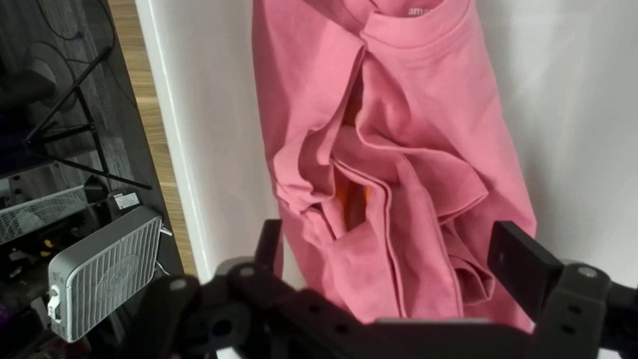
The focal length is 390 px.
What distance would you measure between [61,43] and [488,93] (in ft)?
7.312

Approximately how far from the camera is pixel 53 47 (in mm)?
1897

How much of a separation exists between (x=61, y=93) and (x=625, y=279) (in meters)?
2.388

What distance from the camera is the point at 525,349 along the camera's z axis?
77mm

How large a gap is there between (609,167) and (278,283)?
0.188 m

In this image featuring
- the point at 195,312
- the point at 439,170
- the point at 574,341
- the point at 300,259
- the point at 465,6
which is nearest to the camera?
the point at 574,341

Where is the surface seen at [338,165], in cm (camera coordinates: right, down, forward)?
(1.0, -0.8, 20.5)

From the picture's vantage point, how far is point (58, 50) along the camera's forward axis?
189.2 cm

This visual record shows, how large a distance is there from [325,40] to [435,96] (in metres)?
0.063

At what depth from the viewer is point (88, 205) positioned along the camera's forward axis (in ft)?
7.325

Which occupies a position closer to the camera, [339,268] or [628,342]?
[628,342]

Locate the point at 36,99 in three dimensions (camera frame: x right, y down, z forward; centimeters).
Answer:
(-142.4, -40.5, 193.5)

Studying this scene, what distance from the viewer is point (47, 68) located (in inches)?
77.79

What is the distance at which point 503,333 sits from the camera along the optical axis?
9.3cm

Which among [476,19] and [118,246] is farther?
[118,246]

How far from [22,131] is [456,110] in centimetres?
240.1

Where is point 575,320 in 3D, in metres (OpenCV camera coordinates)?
(0.058, 0.032, 0.088)

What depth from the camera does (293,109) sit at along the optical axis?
0.211 meters

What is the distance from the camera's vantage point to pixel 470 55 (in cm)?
17.6

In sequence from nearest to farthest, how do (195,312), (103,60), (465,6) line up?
(195,312), (465,6), (103,60)

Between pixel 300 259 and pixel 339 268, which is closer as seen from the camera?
pixel 339 268

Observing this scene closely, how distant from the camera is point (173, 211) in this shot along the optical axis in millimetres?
804

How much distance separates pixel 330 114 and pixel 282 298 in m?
0.127
